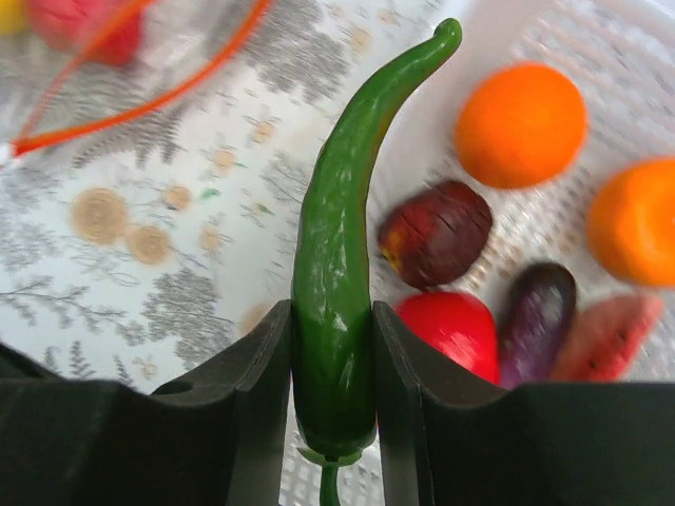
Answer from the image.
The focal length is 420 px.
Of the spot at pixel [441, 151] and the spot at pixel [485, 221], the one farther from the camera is the spot at pixel [441, 151].
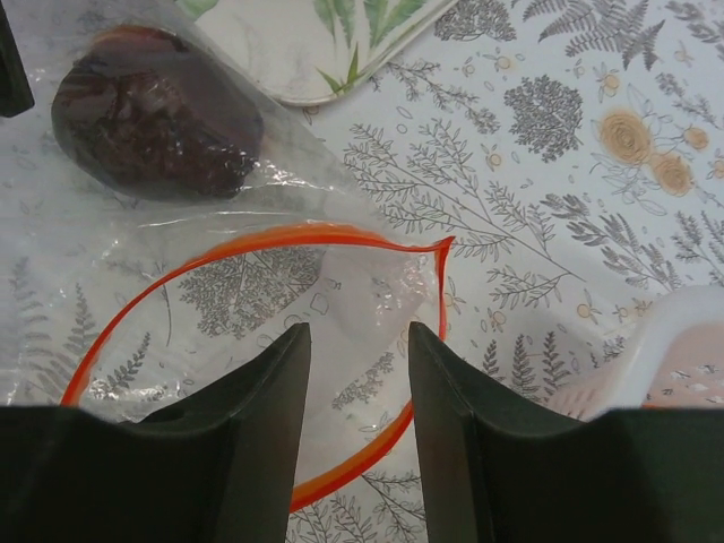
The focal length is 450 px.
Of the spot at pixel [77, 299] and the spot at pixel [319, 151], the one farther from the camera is the spot at pixel [319, 151].
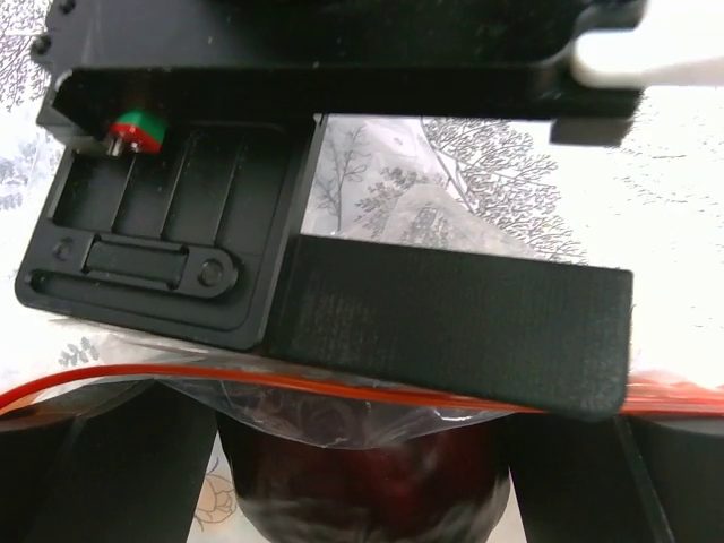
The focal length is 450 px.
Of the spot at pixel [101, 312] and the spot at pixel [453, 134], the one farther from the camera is the spot at pixel [453, 134].
